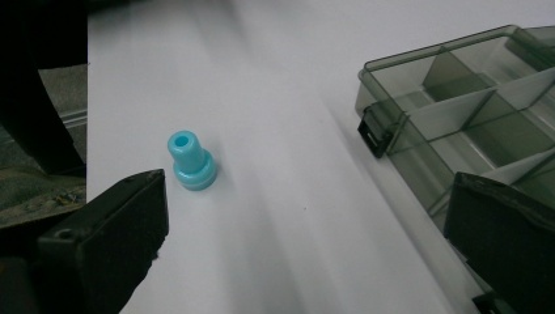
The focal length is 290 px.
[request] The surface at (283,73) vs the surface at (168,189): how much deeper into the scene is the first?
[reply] 6.1 centimeters
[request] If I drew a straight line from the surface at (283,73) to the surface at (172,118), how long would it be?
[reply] 10.2 centimeters
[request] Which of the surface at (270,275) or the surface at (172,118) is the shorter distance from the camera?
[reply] the surface at (270,275)
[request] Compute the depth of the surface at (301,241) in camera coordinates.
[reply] 16.8 centimeters
